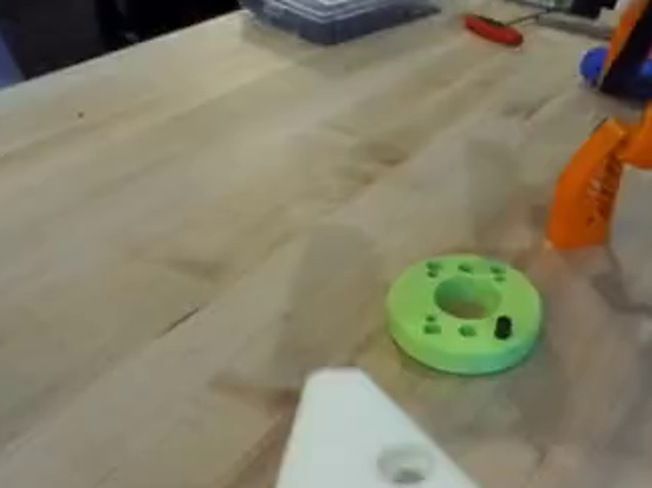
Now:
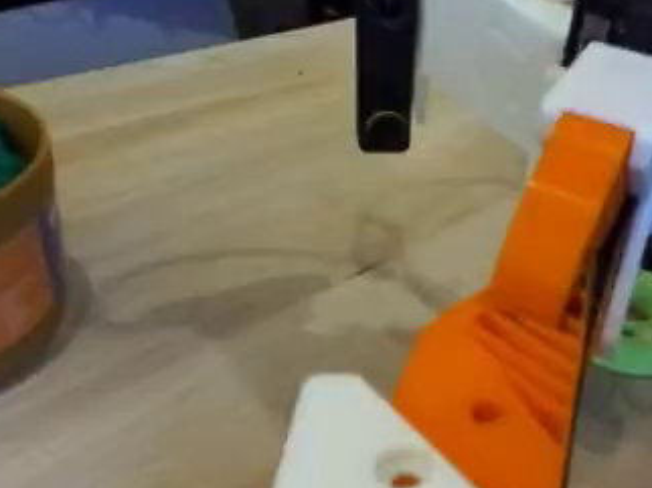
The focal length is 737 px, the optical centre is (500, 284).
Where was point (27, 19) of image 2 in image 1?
out of view
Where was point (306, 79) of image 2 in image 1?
[88, 121]
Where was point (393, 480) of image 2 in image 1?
on the gripper
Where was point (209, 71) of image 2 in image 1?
out of view
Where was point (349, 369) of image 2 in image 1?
[174, 435]
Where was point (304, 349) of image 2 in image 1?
[120, 421]
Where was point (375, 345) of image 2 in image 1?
[201, 402]
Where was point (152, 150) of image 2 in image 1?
out of view
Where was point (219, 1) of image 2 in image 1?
out of view
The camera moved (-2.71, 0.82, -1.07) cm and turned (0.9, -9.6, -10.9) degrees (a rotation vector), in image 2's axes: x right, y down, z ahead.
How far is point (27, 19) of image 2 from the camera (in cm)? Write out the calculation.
Same point in image 1: out of view, so can't triangulate
Estimated depth ≈ 131.2 cm
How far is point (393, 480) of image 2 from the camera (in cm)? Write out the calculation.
Same point in image 1: it moves with the camera, so can't triangulate
Estimated depth ≈ 10.6 cm
